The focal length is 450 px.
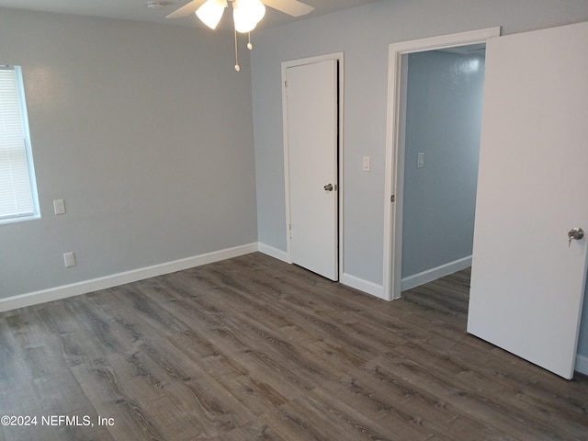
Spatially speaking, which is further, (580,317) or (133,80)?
(133,80)

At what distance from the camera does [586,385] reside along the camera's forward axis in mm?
2676

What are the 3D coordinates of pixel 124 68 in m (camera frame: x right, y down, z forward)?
(-1.59, -1.43, 4.19)

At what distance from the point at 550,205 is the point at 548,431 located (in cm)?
125

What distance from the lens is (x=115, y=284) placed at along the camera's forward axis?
14.6 feet

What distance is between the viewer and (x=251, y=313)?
3.77m

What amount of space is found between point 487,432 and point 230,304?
7.58 ft

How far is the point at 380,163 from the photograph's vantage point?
3766 mm

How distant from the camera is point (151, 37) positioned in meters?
4.28

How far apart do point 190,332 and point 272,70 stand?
2844mm

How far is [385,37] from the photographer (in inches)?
140

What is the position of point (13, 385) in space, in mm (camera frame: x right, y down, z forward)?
(-1771, 1040, 2820)

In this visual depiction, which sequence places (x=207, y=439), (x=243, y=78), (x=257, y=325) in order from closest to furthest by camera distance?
1. (x=207, y=439)
2. (x=257, y=325)
3. (x=243, y=78)

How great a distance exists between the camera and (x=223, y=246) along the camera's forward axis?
17.1 ft

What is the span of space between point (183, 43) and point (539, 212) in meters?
3.61

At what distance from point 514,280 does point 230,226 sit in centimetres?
318

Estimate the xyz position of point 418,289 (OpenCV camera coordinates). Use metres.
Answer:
(1.17, 0.65, 4.20)

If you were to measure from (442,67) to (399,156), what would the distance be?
3.48ft

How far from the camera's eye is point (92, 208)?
4199mm

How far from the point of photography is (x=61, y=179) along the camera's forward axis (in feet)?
13.1

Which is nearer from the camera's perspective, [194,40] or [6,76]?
[6,76]

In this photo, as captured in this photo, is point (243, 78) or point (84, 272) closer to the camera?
point (84, 272)

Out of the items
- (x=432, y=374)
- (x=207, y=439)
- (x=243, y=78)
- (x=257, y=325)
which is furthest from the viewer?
(x=243, y=78)
